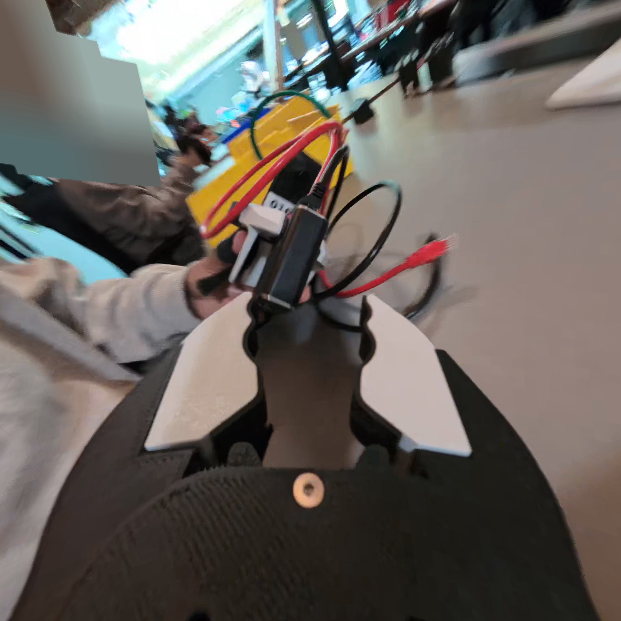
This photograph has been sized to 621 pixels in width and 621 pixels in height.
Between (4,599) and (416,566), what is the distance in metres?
0.236

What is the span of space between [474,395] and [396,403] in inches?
0.94

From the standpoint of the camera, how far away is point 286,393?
0.732 ft

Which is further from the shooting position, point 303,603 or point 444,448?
point 444,448

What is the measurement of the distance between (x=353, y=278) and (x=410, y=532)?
213mm

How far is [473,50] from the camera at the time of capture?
1.891 feet

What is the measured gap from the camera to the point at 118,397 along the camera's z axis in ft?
0.980

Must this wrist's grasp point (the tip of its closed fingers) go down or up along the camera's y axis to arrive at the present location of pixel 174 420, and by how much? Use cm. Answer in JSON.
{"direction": "down", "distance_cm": 3.5}

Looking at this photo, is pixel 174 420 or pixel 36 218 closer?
pixel 174 420

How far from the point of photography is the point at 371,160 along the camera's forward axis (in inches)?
18.45

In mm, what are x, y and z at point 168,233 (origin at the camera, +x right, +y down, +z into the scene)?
(-531, -289, 975)

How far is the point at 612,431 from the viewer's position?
0.392ft

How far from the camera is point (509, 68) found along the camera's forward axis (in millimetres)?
424

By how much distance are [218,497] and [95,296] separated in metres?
0.414

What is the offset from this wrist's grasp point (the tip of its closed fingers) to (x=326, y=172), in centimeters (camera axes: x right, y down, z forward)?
(1.1, -8.4, 2.7)

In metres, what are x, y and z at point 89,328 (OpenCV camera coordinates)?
(-0.292, 0.023, 0.344)

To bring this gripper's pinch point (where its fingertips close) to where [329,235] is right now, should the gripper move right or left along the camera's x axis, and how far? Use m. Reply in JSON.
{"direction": "right", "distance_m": 0.027}

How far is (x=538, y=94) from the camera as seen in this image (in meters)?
0.331

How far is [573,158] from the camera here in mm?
235

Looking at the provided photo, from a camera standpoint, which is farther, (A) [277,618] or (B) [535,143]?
(B) [535,143]

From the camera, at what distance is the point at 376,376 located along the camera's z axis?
0.266ft

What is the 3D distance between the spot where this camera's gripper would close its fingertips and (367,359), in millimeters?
56

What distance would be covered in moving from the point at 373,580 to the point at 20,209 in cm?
132.7

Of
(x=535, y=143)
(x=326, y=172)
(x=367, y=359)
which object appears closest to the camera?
(x=367, y=359)

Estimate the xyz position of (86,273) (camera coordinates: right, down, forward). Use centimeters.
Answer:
(-298.0, -49.3, 346.7)

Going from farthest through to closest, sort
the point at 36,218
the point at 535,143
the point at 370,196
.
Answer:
1. the point at 36,218
2. the point at 370,196
3. the point at 535,143

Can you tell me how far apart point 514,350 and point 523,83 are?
1.443 feet
